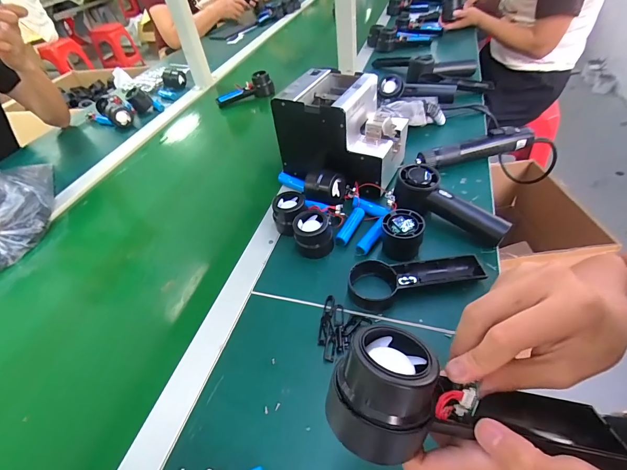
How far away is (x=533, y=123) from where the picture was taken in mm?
1159

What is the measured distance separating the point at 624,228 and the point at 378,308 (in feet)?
4.966

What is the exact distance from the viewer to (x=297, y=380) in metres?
0.351

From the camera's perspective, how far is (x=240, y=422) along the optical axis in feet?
1.056

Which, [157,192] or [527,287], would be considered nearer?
[527,287]

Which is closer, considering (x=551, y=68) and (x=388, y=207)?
(x=388, y=207)

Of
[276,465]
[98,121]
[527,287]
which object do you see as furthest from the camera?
[98,121]

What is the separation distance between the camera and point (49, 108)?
0.773 m

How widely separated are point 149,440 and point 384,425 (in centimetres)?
28.2

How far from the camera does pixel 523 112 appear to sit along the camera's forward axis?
3.662 ft

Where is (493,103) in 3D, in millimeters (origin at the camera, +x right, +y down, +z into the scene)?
(578, -424, 1060)

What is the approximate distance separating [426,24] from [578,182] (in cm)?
105.7

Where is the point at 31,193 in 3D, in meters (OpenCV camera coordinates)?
(-0.501, -0.074, 0.586)

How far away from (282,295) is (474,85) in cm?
64.7

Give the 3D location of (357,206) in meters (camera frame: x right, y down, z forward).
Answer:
(0.066, -0.042, 0.495)

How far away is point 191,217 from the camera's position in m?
1.087

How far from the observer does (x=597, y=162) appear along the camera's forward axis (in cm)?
159.6

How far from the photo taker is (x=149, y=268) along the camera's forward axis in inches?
42.54

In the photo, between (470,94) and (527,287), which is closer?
(527,287)

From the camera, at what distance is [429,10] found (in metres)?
1.236

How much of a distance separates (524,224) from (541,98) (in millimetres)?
432

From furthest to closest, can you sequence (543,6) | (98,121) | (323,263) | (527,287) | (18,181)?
(543,6) → (98,121) → (18,181) → (323,263) → (527,287)

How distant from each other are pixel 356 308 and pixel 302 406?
0.123 meters
